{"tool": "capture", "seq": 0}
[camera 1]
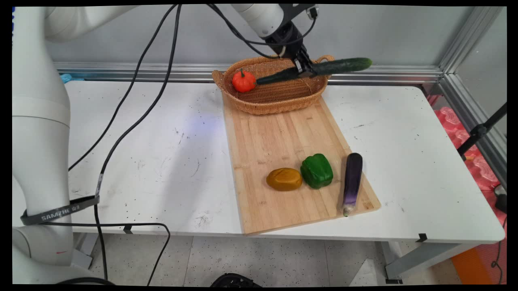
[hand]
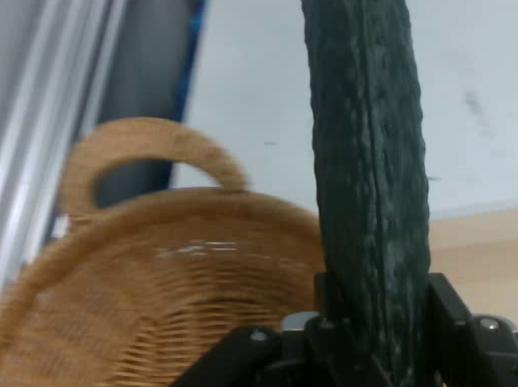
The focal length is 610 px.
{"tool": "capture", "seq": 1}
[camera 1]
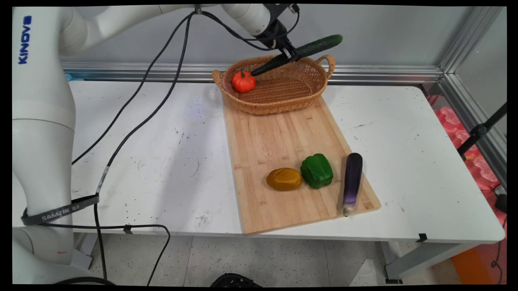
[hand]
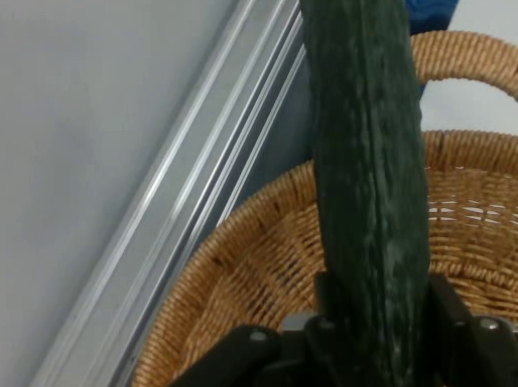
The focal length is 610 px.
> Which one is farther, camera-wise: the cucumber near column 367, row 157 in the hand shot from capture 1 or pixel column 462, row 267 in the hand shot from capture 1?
pixel column 462, row 267 in the hand shot from capture 1
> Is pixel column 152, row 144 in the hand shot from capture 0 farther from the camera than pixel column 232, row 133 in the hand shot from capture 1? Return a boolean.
false
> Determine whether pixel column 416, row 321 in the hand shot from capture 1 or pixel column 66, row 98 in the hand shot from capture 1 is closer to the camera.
pixel column 416, row 321 in the hand shot from capture 1
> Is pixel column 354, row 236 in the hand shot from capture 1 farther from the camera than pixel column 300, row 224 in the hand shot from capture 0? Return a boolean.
false
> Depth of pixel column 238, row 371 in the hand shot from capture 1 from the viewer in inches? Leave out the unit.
4.7
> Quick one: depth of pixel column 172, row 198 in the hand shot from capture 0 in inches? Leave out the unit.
14.1
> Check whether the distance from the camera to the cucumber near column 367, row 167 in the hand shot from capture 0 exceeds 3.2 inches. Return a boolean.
true
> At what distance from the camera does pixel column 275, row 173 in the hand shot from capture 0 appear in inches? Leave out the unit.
16.7
